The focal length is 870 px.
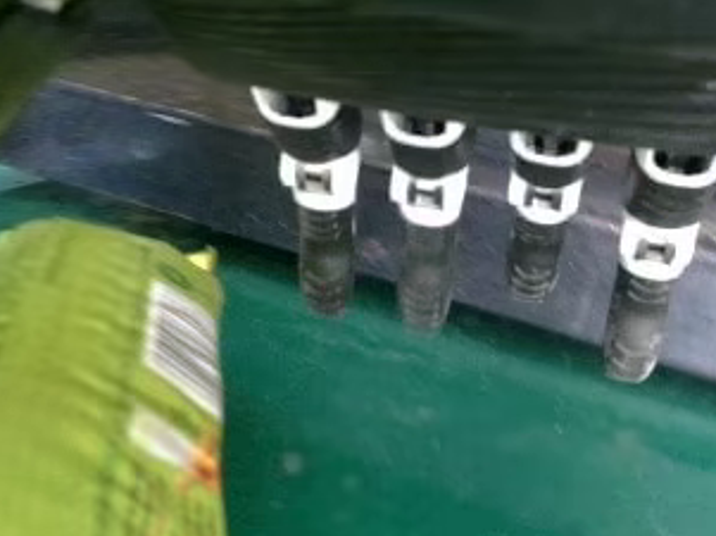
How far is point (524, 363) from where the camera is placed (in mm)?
244

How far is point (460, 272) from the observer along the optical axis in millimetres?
248

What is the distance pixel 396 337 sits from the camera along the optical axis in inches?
9.77

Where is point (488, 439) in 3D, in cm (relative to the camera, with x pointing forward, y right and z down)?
(20.5, 3.1, 4.1)

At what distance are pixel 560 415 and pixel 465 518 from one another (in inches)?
2.26

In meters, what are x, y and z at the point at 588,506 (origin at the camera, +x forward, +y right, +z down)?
(0.182, 0.050, 0.052)

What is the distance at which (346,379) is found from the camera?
0.222m

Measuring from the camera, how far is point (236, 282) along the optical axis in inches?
10.36

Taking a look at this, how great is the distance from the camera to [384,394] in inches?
8.66

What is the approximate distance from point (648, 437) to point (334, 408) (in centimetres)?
8.2

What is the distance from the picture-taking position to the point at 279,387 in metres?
0.214

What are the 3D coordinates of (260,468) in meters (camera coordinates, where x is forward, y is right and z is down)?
(0.182, -0.021, 0.042)

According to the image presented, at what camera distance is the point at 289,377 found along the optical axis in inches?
8.65

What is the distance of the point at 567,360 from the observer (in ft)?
0.809
